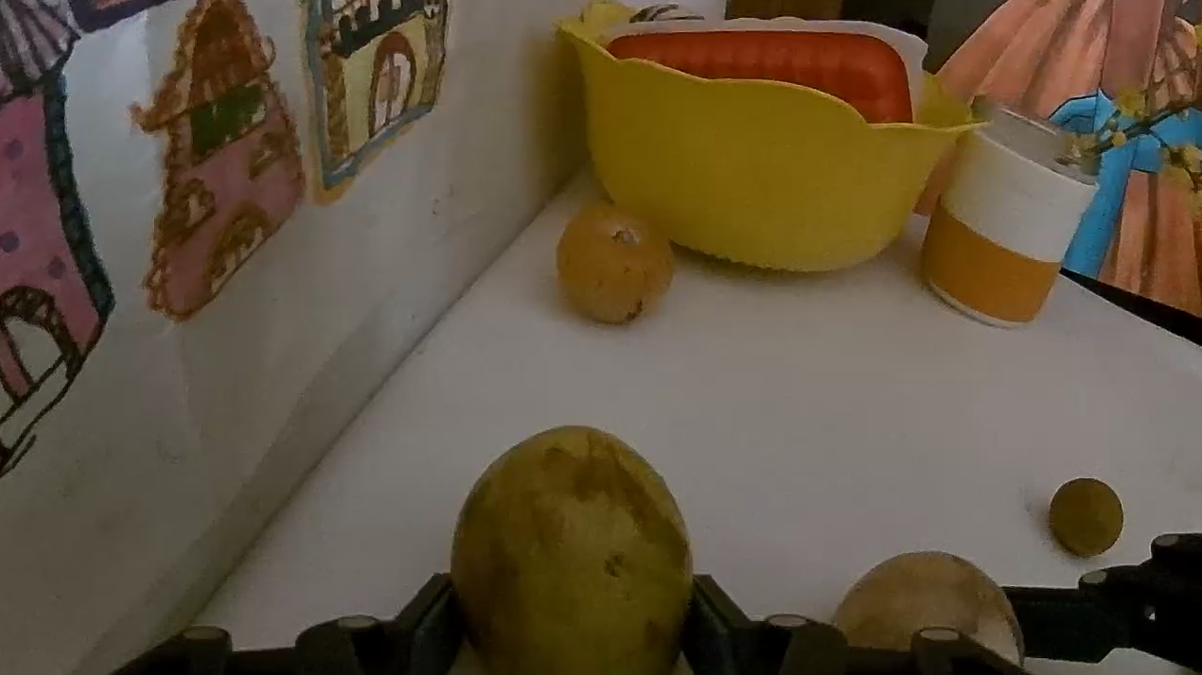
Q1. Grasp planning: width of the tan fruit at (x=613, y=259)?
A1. about 4.5 cm

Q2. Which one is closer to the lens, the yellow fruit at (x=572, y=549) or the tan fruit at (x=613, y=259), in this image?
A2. the yellow fruit

